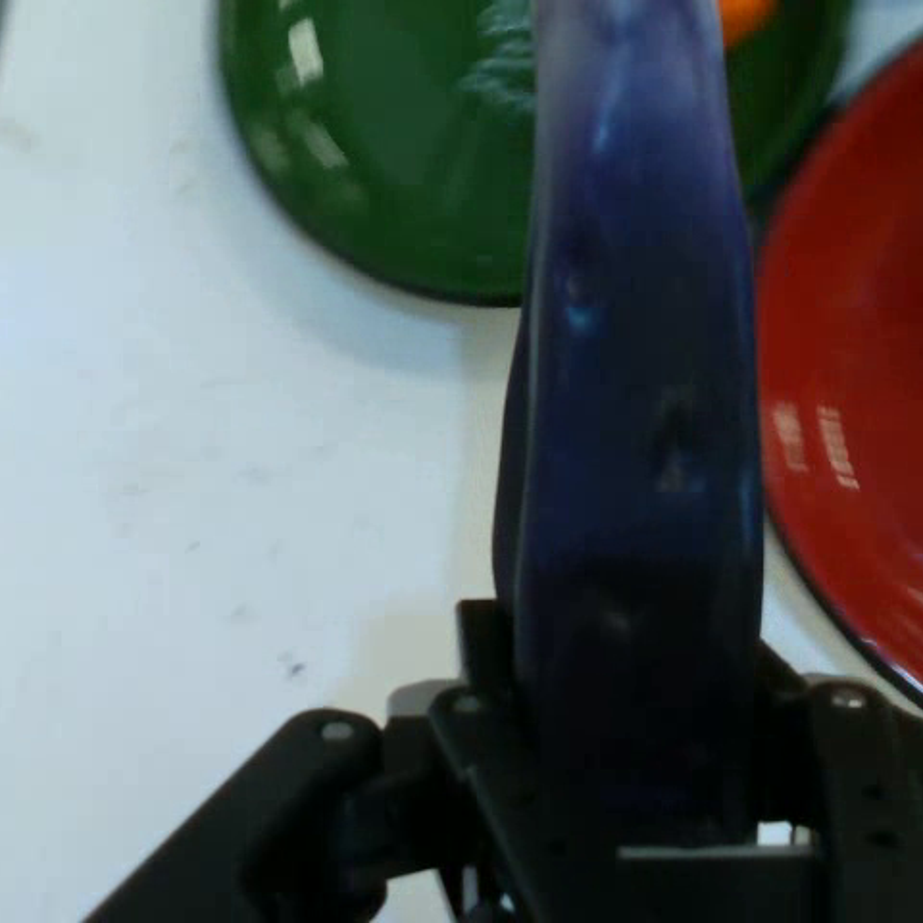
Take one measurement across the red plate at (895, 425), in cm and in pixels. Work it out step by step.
Actual size ≈ 17.5 cm
Opposite edges: (878, 77), (878, 654)
Apparent size = 654 - 77 = 577 px
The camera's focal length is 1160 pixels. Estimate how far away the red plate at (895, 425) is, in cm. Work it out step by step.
Distance from the camera = focal length × actual size / apparent size = 1160 × 17.5 / 577 = 35.2 cm
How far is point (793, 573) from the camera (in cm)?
38.3
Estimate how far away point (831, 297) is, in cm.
37.8
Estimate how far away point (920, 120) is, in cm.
36.5
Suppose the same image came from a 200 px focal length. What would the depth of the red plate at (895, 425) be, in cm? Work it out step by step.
Distance from the camera = focal length × actual size / apparent size = 200 × 17.5 / 577 = 6.1 cm
